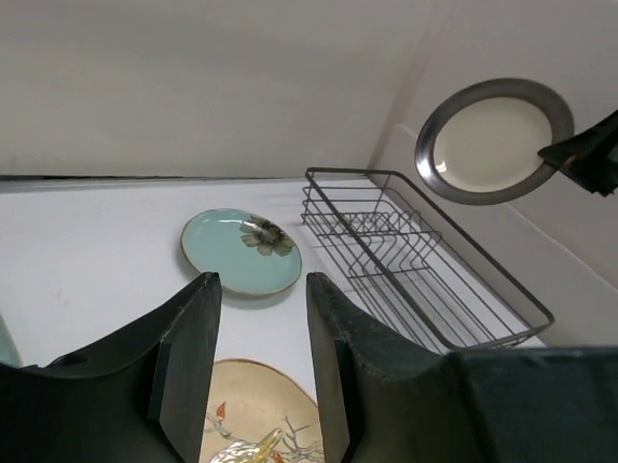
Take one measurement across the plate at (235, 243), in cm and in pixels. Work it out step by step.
Actual size ≈ 19.6 cm
Opposite edges: (193, 218), (292, 284)
Apparent size = √((292 - 193)² + (284 - 218)²) = 119 px
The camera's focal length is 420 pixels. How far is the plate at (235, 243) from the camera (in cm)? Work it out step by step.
Depth = focal length · actual size / apparent size = 420 · 19.6 / 119 = 69.2 cm
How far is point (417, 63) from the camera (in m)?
0.970
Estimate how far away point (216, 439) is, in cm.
43.9
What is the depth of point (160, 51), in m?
0.673
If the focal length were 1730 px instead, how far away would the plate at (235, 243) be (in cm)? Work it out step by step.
Depth = focal length · actual size / apparent size = 1730 · 19.6 / 119 = 284.9 cm
